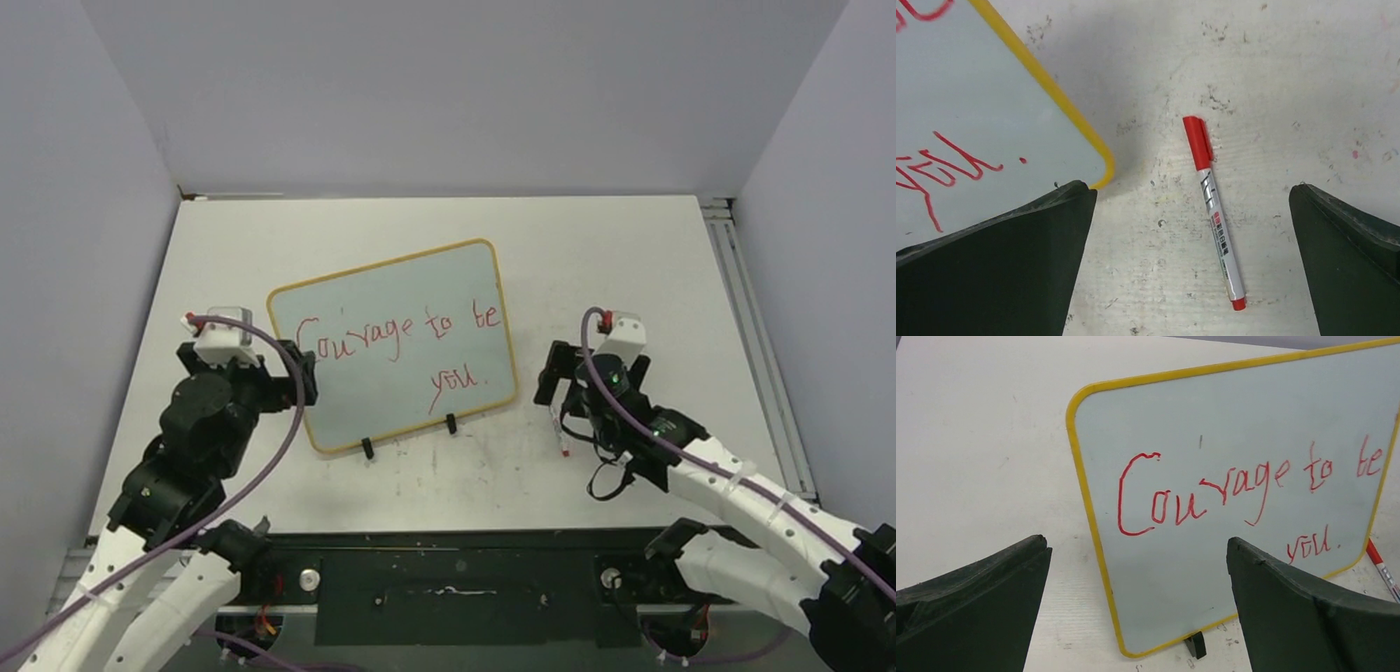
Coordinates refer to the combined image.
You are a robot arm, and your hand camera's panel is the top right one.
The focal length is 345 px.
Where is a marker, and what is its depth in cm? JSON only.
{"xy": [1212, 209], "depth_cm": 24.7}
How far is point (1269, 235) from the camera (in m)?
0.243
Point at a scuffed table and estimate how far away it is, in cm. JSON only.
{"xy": [1379, 75], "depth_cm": 24.1}
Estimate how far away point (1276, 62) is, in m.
0.258
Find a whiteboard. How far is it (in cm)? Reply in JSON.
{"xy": [959, 99], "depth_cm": 19.2}
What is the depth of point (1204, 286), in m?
0.249
